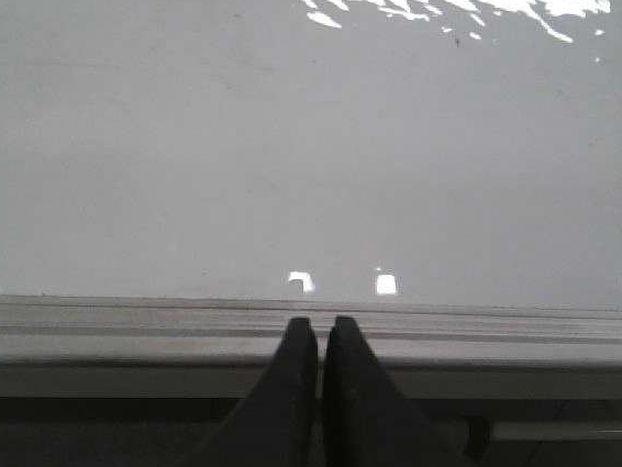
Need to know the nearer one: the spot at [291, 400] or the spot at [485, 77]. The spot at [291, 400] sits closer.
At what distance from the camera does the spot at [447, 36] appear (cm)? Somewhere near 18.8 centimetres.
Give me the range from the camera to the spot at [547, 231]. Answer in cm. Roughly 19.0 centimetres.
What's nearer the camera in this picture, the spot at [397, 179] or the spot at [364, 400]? It's the spot at [364, 400].
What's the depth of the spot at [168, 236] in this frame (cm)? The spot at [168, 236] sits about 17.5 centimetres away.
